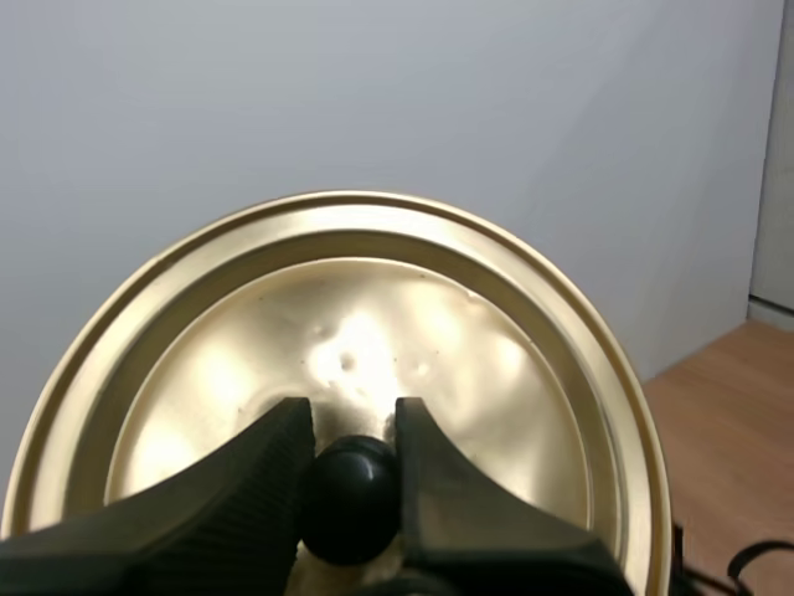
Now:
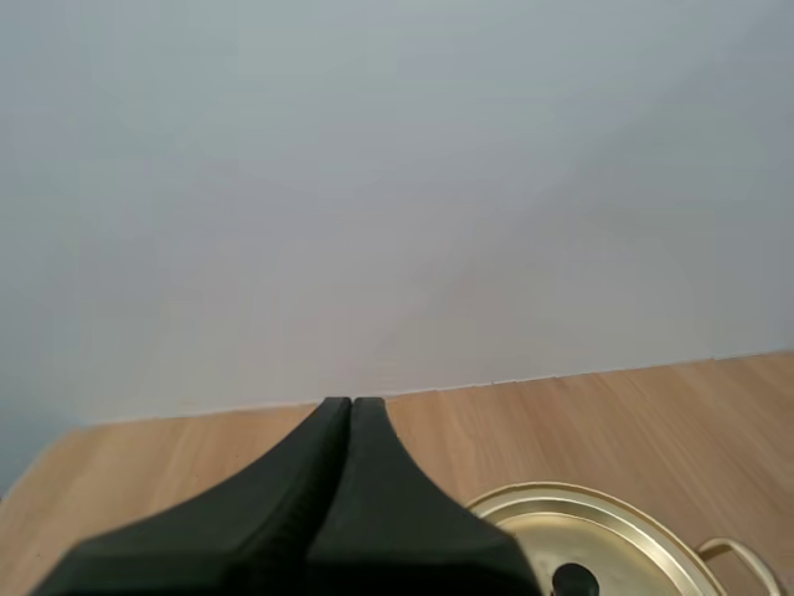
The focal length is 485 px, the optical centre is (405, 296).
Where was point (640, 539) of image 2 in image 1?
out of view
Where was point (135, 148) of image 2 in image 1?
out of view
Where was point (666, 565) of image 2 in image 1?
out of view
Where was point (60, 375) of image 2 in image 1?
out of view
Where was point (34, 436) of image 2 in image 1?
out of view
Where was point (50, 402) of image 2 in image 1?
out of view
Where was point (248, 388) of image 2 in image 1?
out of view
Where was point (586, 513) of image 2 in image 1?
out of view
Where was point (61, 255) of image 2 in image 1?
out of view
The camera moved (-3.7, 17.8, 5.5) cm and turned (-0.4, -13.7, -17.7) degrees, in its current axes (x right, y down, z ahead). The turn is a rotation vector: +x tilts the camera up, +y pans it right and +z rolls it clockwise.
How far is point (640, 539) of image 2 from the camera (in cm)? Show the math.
Same point in image 1: out of view, so can't triangulate
Estimated depth ≈ 29.3 cm
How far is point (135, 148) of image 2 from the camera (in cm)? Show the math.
Same point in image 1: out of view, so can't triangulate
Estimated depth ≈ 39.1 cm
